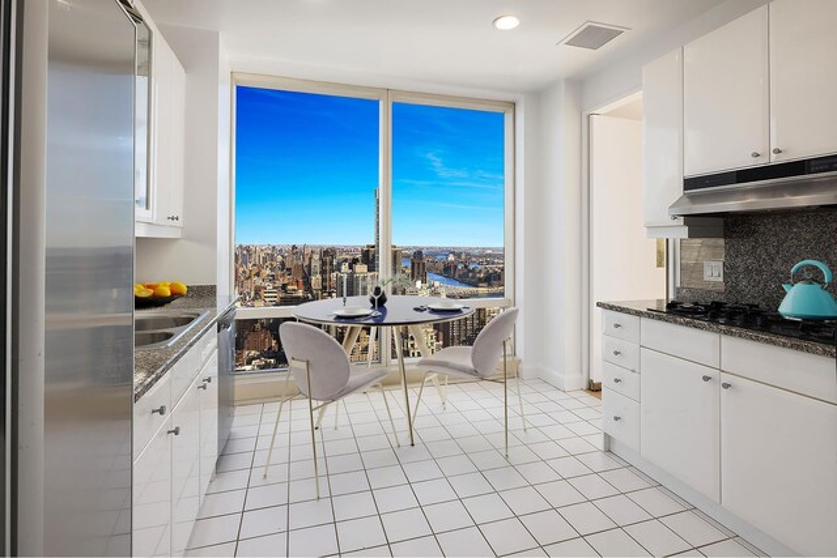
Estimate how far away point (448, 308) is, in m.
2.818
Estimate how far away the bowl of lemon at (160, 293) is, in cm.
240.4
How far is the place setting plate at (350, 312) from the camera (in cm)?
259.9
